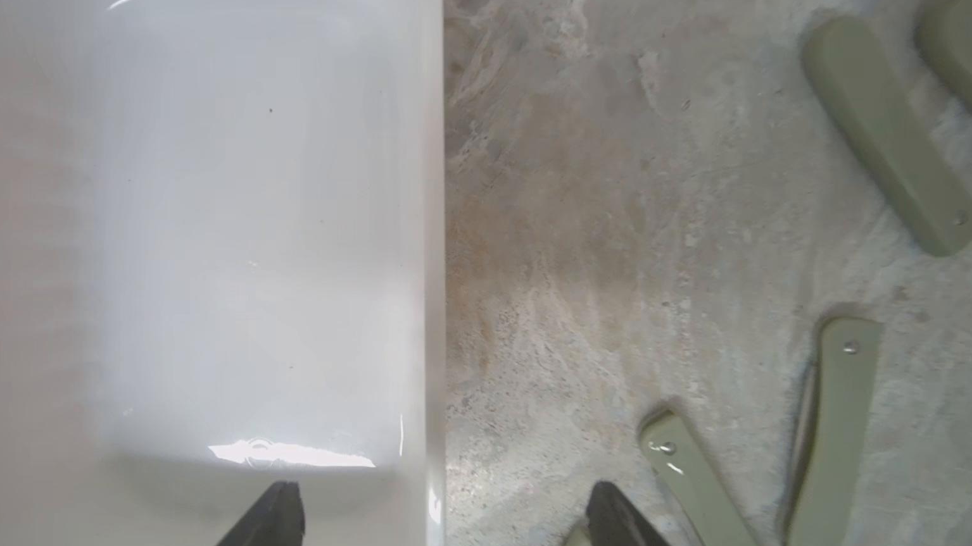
the white storage tub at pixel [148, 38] horizontal side vs hand: left
the white storage tub vertical displacement from TCP boresight, wrist camera: up 84 mm
depth reading for the white storage tub: 179 mm
